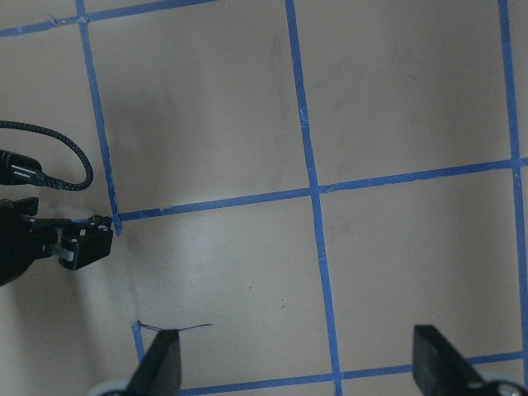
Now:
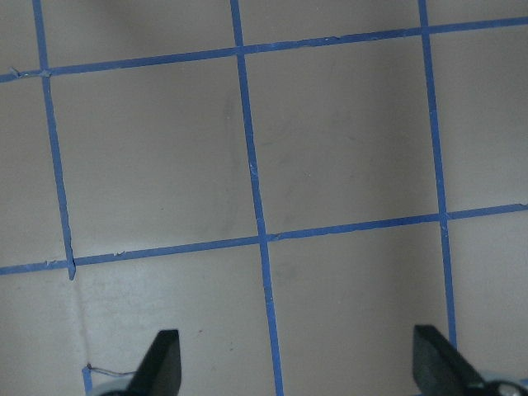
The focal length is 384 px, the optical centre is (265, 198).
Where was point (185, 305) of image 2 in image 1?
[233, 261]
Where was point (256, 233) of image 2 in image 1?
[307, 185]
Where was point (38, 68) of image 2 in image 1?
[75, 14]
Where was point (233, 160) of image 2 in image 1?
[282, 106]
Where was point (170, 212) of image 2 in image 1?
[216, 164]
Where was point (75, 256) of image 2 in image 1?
[120, 211]
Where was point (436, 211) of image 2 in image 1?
[508, 157]
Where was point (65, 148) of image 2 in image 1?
[106, 99]
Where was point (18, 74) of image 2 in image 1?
[55, 22]
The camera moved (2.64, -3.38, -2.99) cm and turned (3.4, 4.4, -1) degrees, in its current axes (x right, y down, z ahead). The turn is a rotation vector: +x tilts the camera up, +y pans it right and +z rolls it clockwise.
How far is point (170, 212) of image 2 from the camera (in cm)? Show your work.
Match in image 1: (216, 164)
Lens distortion: small
Corrected for the turn = (216, 164) rotated by (-3.4, -4.4, 1) degrees = (186, 185)
Parallax in y = 185 − 212 = -27 px
Pixels from centre = 185 − 198 = -13 px
Depth = (focal length × move down − pixels from centre × move ahead) ÷ parallax = (384 × (-3.38) − (-13) × (-2.99)) ÷ (-27) = (-1297.92 − 38.87) ÷ (-27) = -1336.79 ÷ (-27) = 49.5 cm
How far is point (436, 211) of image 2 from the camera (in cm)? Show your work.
Match in image 1: (508, 157)
Lens distortion: small
Corrected for the turn = (508, 157) rotated by (-3.4, -4.4, 1) degrees = (468, 185)
Parallax in x = 468 − 436 = 32 px
Pixels from centre = 468 − 265 = 203 px
Depth = (focal length × move right − pixels from centre × move ahead) ÷ parallax = (384 × 2.64 − 203 × (-2.99)) ÷ 32 = (1013.76 − (-606.97)) ÷ 32 = 1620.73 ÷ 32 = 50.6 cm
